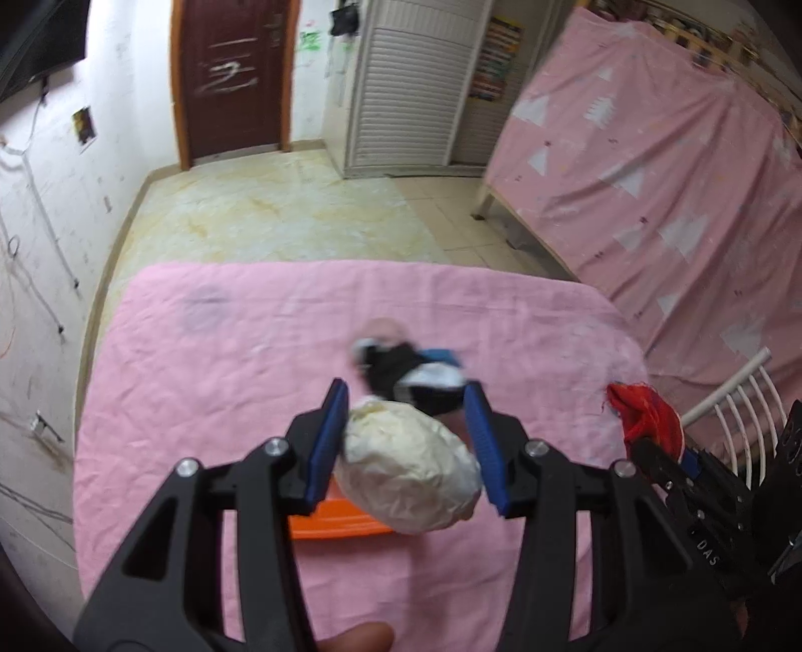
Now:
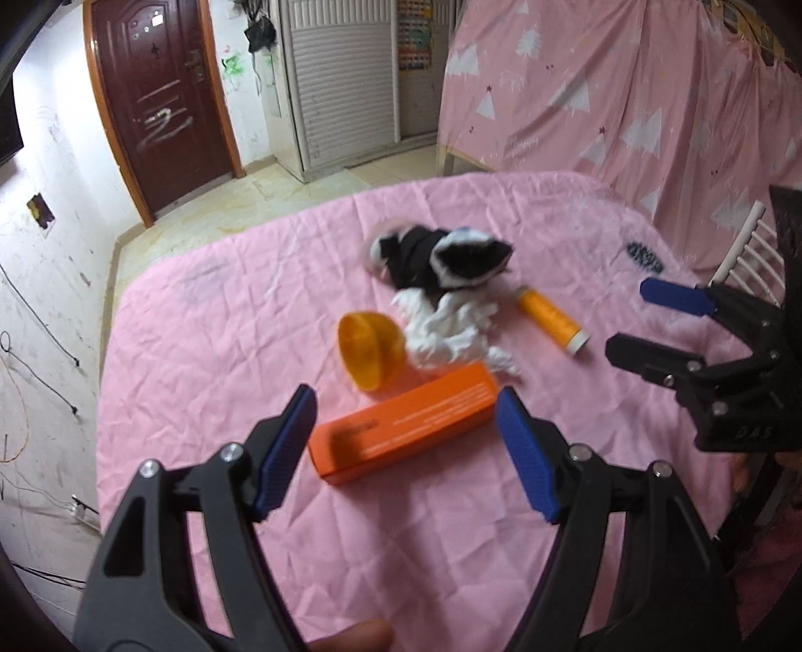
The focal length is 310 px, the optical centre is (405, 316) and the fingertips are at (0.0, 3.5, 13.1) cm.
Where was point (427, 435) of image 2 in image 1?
[341, 535]
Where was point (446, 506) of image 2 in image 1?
[350, 582]
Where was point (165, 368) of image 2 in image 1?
[152, 386]
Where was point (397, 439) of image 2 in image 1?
[320, 532]
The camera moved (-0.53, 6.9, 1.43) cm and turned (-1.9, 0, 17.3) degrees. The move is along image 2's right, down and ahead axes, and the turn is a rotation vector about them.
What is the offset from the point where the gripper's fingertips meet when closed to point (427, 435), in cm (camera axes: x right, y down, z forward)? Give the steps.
Same point in image 1: (341, 535)
Lens distortion: too large to triangulate
Depth by eye ≈ 12.5 cm
Right of the camera ≈ 0.9 cm
Down from the camera ≈ 5.0 cm
Offset = (right, down, depth) - fingertips = (0.9, 5.0, 12.5) - (0.0, 3.5, 13.1) = (0.9, 1.5, -0.6) cm
Between the fingers? maybe
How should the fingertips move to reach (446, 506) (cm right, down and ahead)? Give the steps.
Same point in image 1: (350, 582)
Lens distortion: too large to triangulate
Depth by eye ≈ 12.4 cm
Right of the camera ≈ 1.9 cm
Down from the camera ≈ 8.9 cm
Offset = (right, down, depth) - fingertips = (1.9, 8.9, 12.4) - (0.0, 3.5, 13.1) = (1.9, 5.4, -0.7) cm
Between the fingers? no
